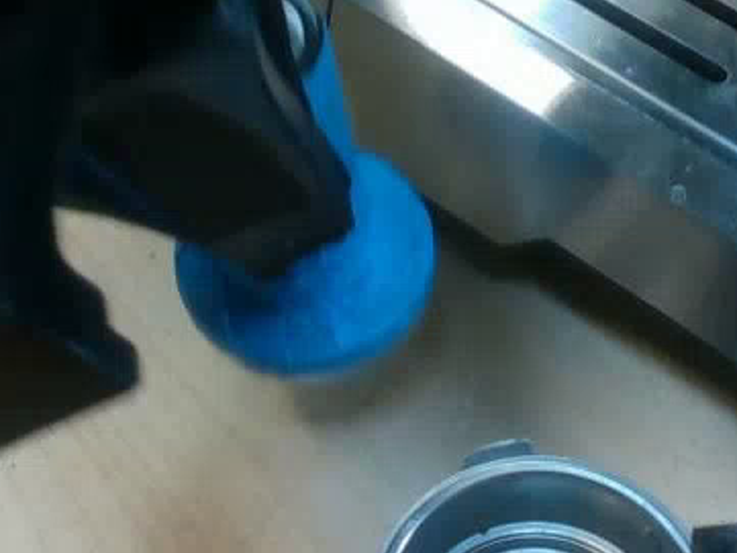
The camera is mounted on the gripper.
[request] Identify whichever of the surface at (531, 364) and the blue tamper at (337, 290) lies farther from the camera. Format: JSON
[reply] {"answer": "surface at (531, 364)"}
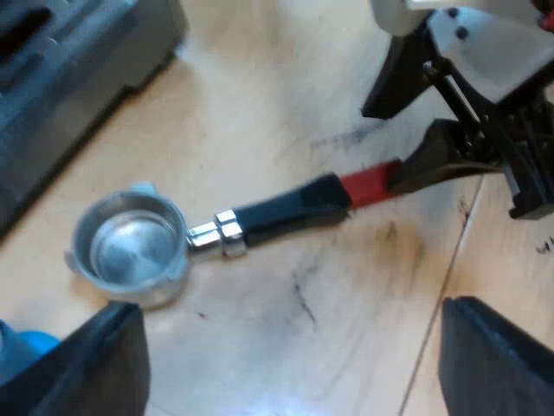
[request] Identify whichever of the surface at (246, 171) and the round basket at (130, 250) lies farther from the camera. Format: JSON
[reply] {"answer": "surface at (246, 171)"}
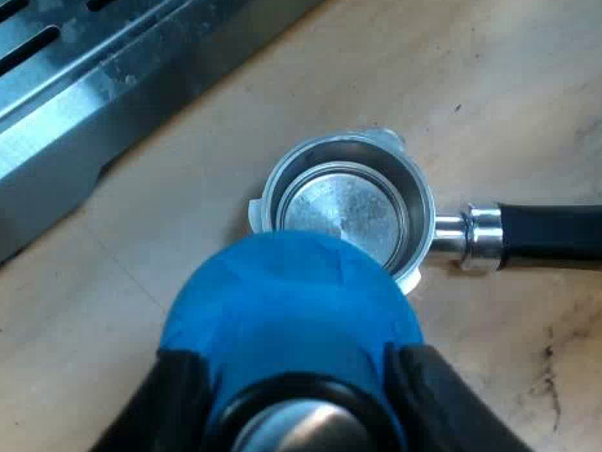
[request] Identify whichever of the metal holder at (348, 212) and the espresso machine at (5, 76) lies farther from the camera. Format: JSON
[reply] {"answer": "metal holder"}
